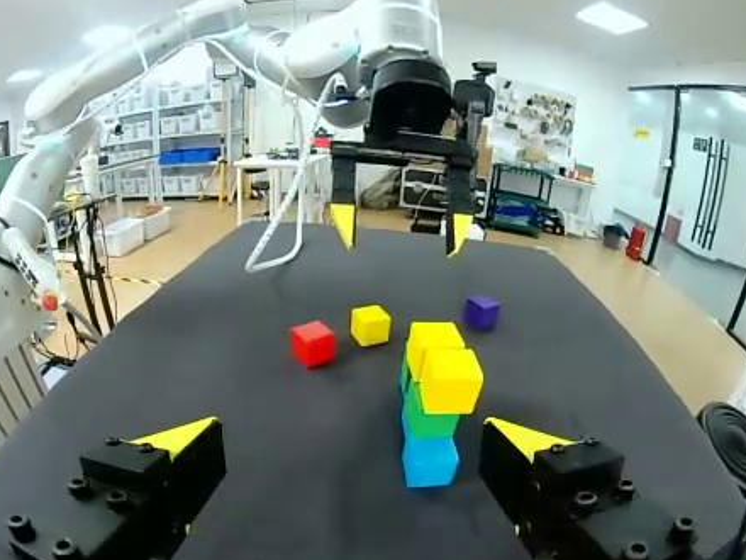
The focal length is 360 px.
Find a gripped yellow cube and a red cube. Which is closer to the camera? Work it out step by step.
Gripped yellow cube: at (428, 335), depth ≈ 23.2 cm
Red cube: at (311, 340), depth ≈ 31.9 cm
Comparison: 23.2 < 31.9
Closer: gripped yellow cube
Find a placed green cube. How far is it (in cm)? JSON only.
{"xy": [424, 425], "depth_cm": 21.6}
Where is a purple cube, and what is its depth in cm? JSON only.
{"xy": [480, 311], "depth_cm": 40.6}
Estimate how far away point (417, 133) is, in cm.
30.6
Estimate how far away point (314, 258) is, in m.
0.57
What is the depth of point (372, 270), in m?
0.55
